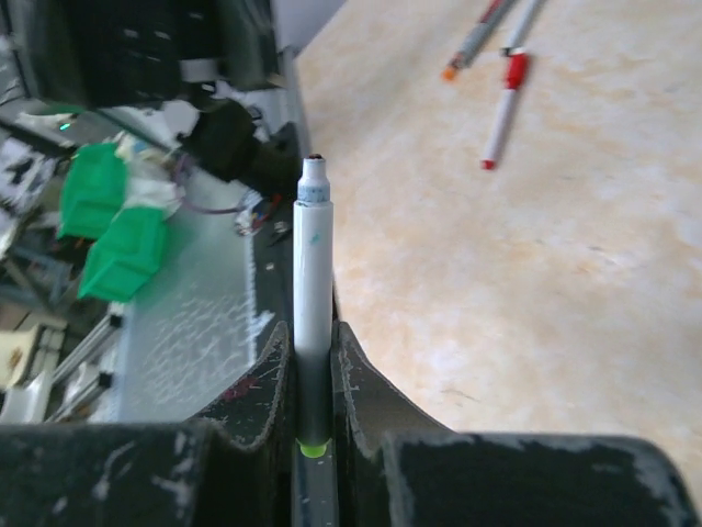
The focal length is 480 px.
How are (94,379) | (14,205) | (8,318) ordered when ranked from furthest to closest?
(8,318) → (14,205) → (94,379)

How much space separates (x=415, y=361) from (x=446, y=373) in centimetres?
3.2

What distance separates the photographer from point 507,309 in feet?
1.11

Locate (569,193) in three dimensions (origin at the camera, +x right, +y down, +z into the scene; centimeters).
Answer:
(15.3, -4.9, 33.8)

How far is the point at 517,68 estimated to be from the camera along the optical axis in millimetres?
401

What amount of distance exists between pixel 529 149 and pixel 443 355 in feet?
0.57

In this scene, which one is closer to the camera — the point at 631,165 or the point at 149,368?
the point at 631,165

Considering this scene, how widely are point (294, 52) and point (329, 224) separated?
0.77 meters

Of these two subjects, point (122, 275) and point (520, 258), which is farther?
point (122, 275)

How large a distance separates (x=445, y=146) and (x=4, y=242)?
2973 mm

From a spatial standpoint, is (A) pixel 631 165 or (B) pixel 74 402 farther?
(B) pixel 74 402

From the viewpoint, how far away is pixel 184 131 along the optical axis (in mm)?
512

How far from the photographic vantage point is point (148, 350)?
73.3cm

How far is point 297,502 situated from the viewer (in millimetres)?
68

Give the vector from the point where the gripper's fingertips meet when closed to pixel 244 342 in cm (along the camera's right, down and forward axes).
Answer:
(-11.5, 7.0, 40.2)

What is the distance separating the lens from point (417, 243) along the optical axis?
42.5 cm

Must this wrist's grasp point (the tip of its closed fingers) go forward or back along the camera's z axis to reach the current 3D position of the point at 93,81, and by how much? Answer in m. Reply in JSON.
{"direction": "forward", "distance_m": 0.034}

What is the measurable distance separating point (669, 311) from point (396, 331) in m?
0.20

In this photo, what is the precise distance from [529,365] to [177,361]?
1.638 ft

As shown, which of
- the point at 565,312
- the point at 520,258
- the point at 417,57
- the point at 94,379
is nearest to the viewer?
the point at 565,312

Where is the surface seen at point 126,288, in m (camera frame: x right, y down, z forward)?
(-0.410, 0.045, 0.847)

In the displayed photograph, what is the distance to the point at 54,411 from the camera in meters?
0.92

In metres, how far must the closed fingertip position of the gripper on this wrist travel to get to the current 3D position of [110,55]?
0.14

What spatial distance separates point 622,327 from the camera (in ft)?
0.92

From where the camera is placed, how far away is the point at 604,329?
0.946ft

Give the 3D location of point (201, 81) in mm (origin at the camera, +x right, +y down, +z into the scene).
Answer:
(-66, -79, 205)

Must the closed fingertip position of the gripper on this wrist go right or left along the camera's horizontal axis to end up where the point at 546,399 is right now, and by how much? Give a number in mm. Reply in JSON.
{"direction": "right", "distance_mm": 131}
